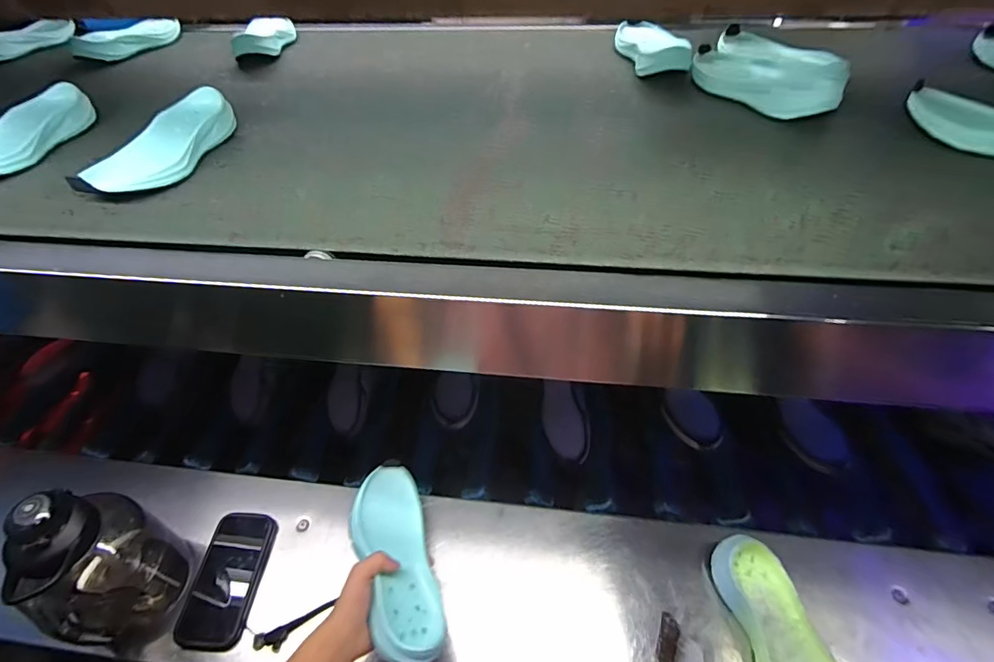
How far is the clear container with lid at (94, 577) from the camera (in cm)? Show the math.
Opposite edges: (3, 564), (189, 564)
Physical span ≈ 21.6 cm
Span in the image = 189 - 3 = 186 px
Focal length ≈ 460 px
Depth = focal length × physical span / span in the image = 460 × 21.6 / 186 = 53.4 cm
